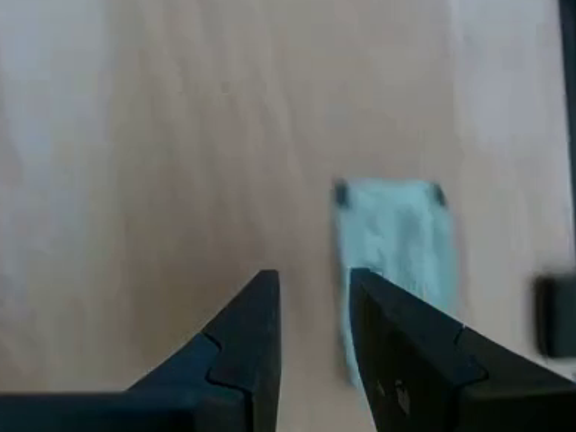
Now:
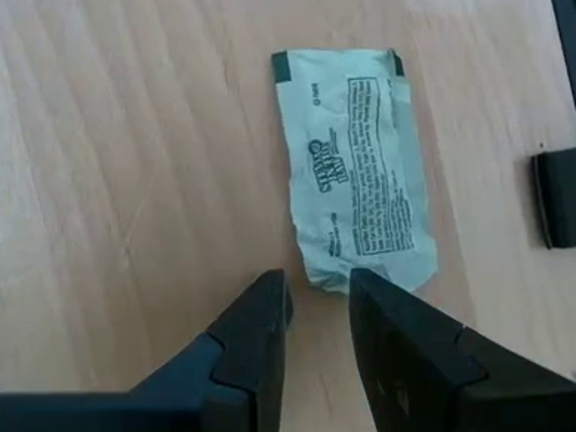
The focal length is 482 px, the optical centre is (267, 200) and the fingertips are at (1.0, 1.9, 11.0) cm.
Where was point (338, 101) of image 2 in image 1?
[388, 227]
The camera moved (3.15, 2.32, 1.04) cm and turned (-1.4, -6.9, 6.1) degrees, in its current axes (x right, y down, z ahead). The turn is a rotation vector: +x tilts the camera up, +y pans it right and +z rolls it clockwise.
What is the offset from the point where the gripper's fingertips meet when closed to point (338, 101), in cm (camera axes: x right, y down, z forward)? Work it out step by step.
Same point in image 1: (388, 227)
Lens distortion: small
With the camera's turn undone = (388, 227) rotated by (1.4, 6.9, -6.1) degrees = (453, 199)
Shift in x = 453 - 338 = 115 px
Pixels from centre = 453 - 267 = 186 px
Depth = (focal length * move right - pixels from centre * move ahead) / shift = (482 * 3.15 - 186 * 1.04) / 115 = (1518.3 - 193.44) / 115 = 1324.86 / 115 = 11.5 cm
Right of the camera = (x - centre x) * depth / focal length = (338 - 267) * 11.5 / 482 = 1.7 cm
Down from the camera = (y - centre y) * depth / focal length = (101 - 200) * 11.5 / 482 = -2.4 cm
Offset = (right, down, depth) - fingertips = (1.7, -2.4, 11.5) - (1.0, 1.9, 11.0) = (0.7, -4.3, 0.5) cm
Between the fingers? no
